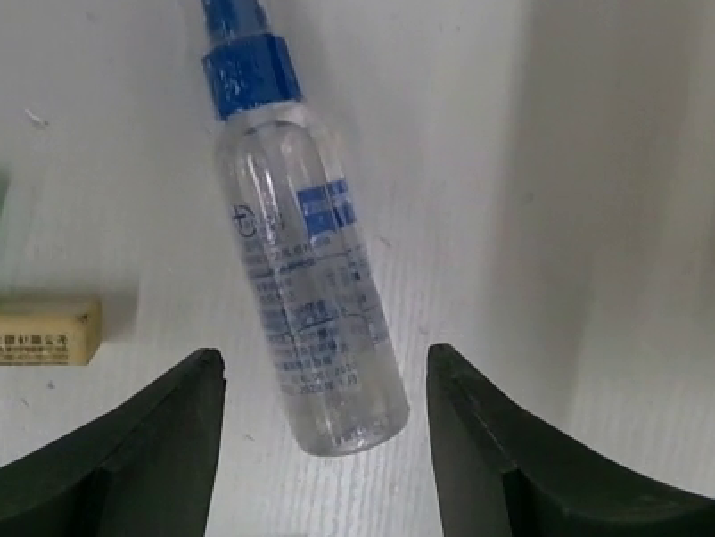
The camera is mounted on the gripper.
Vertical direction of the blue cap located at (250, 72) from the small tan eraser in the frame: up
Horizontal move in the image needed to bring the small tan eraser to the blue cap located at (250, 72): right.
